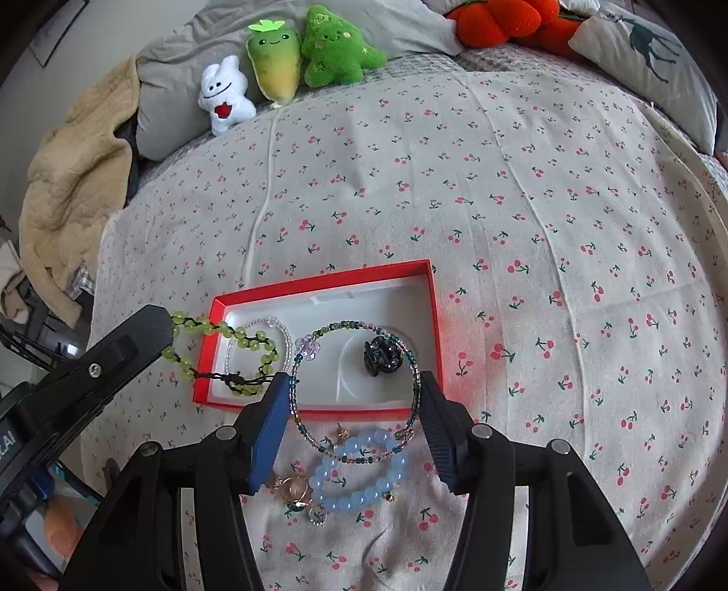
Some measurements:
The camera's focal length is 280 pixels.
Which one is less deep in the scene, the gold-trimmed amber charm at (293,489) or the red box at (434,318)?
The red box
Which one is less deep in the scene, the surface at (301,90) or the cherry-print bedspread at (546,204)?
The cherry-print bedspread at (546,204)
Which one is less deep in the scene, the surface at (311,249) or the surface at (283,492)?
The surface at (283,492)
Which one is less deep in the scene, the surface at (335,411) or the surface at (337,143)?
The surface at (335,411)
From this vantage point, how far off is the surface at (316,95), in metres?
Roughly 0.438 m
